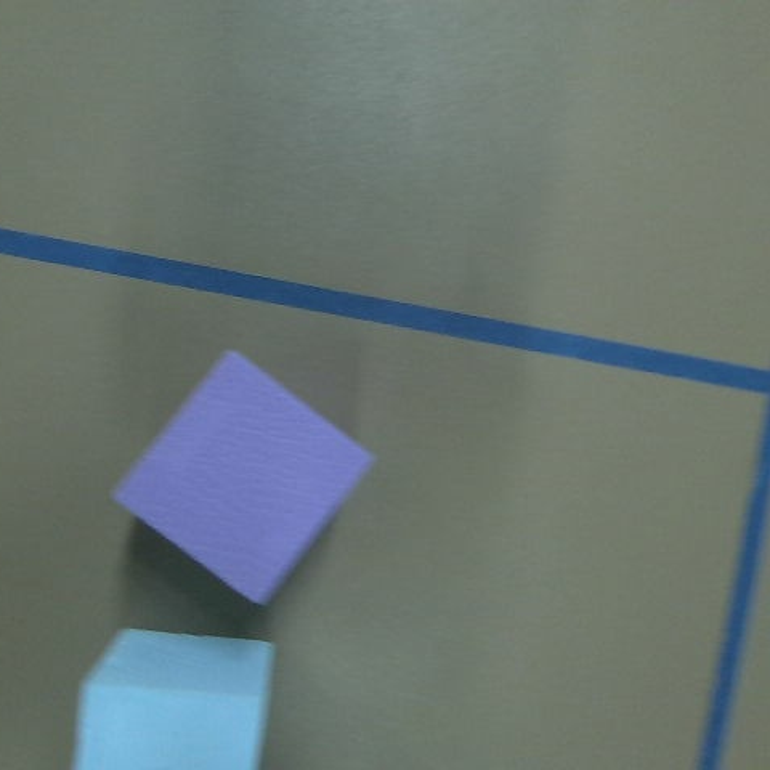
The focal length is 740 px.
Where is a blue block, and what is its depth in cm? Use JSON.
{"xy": [172, 701], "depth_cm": 23.7}
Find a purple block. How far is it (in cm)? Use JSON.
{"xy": [247, 474], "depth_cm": 24.2}
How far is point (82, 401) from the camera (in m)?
0.298
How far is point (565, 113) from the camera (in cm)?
31.5
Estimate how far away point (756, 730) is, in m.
0.315
